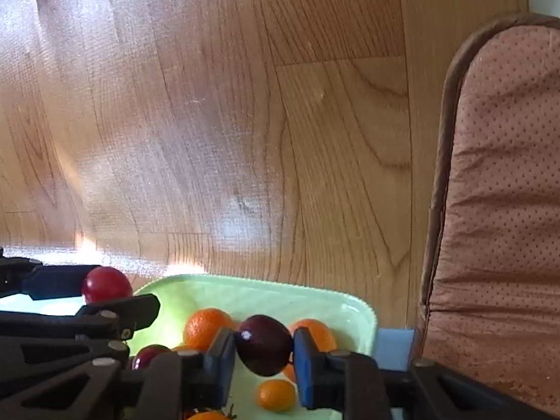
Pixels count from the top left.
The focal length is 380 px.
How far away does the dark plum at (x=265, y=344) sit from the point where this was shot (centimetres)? Close to 13.5 centimetres.
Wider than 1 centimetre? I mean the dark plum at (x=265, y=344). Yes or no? Yes.
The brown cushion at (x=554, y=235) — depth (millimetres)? It's 222 millimetres away.
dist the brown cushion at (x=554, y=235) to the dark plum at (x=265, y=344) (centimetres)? Looks like 23.5 centimetres.
